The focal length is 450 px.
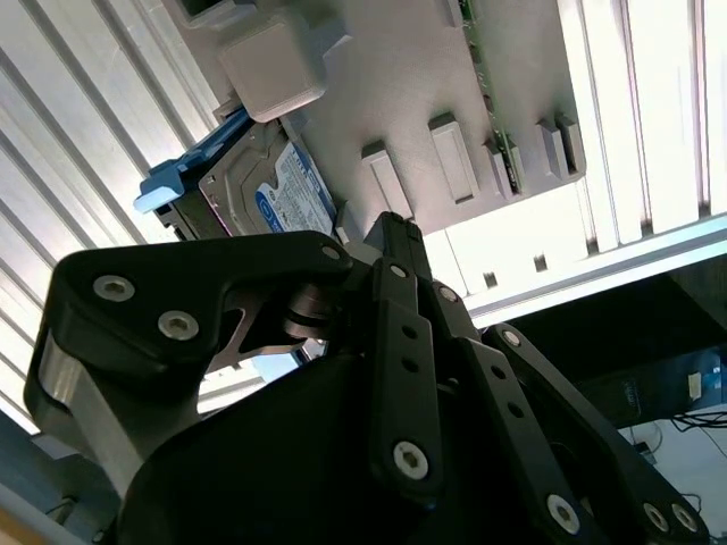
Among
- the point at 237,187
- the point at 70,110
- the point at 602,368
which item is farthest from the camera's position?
the point at 602,368

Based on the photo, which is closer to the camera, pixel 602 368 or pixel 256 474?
pixel 256 474

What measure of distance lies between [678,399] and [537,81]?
1126 millimetres

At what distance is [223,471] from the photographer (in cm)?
6.0

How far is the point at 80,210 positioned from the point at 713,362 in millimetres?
1249

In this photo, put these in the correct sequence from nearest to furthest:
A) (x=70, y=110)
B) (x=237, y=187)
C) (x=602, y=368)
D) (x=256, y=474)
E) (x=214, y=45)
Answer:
1. (x=256, y=474)
2. (x=237, y=187)
3. (x=214, y=45)
4. (x=70, y=110)
5. (x=602, y=368)

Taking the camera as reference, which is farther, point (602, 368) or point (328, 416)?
point (602, 368)

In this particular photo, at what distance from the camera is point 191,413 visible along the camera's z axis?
0.075 m

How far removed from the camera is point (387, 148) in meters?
0.293

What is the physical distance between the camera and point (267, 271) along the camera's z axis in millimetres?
97

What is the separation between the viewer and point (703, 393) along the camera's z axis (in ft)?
3.507

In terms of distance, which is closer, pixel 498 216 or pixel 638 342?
pixel 498 216

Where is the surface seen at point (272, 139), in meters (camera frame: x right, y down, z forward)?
(-0.048, -0.069, 0.237)

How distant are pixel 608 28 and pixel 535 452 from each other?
0.280m

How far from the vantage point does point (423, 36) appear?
0.260m

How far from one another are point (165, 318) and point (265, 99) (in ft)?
0.326

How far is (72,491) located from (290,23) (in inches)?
94.25

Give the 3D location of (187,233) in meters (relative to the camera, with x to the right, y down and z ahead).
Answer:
(-0.065, -0.013, 0.166)

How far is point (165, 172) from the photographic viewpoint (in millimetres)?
150

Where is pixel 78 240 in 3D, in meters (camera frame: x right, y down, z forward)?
(-0.220, -0.023, 0.345)

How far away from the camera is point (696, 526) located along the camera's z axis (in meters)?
0.078

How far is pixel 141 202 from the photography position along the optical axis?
14.9cm

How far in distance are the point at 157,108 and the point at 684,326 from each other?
3.966 feet
